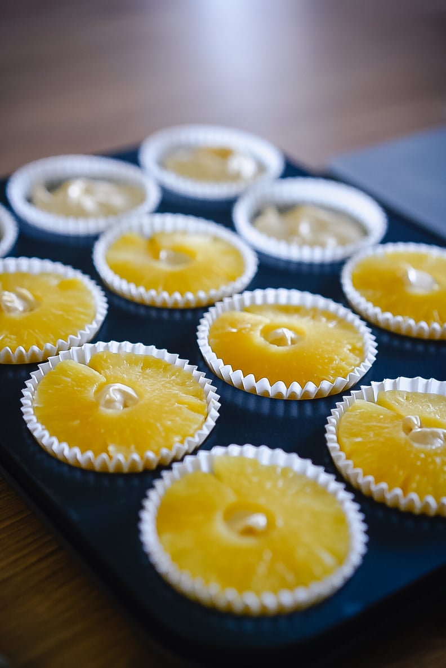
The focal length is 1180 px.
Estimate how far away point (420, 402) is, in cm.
44.0
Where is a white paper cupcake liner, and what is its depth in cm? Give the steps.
Location: (248, 596)
Edge pixels: (139, 526), (364, 548)
Size in the image = sqrt((364 - 139)^2 + (548 - 526)^2) = 226 px
True size ≈ 7.1 cm
Distance from the camera = focal length * true size / size in the image = 1180 * 7.1 / 226 = 37.1 cm
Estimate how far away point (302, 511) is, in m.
0.381
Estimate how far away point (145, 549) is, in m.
0.380
